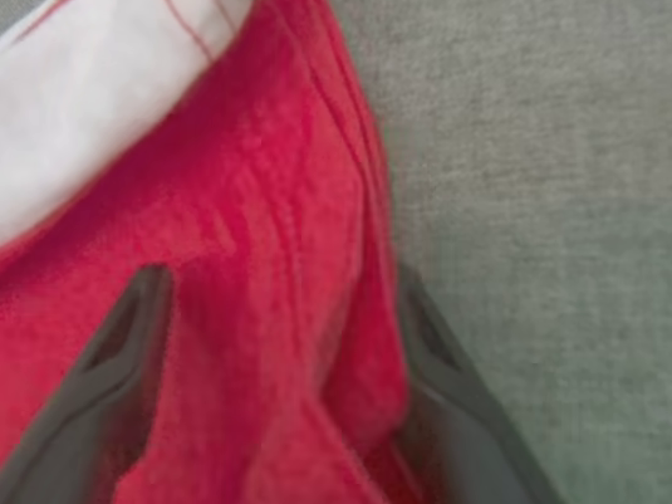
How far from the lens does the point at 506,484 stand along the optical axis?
0.070m

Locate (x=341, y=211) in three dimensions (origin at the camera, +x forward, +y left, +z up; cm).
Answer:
(10.1, -0.1, 0.7)

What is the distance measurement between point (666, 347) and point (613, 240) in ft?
0.049

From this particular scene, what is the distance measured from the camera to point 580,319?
8.7 cm

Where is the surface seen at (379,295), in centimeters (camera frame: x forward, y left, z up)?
(9.4, -0.6, -0.6)

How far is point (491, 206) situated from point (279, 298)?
0.035m

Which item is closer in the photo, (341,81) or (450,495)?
(450,495)

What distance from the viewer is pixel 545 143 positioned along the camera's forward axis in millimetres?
93

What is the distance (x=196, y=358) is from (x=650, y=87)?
0.261ft

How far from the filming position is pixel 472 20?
0.102 metres

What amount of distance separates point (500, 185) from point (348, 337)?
1.24 inches

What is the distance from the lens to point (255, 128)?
11.2 centimetres

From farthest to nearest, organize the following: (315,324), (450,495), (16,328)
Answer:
1. (16,328)
2. (315,324)
3. (450,495)

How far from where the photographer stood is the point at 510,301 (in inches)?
3.54

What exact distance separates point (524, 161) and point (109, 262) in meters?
0.075

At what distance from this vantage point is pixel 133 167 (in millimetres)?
118

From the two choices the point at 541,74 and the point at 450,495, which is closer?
the point at 450,495

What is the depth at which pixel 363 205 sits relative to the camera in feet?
0.327

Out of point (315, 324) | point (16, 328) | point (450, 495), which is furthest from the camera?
point (16, 328)

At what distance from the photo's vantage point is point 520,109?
0.313 ft

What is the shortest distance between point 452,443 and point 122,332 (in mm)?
47

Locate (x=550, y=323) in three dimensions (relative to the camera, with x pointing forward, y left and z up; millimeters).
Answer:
(88, -29, -10)

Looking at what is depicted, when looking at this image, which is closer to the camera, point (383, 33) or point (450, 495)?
point (450, 495)
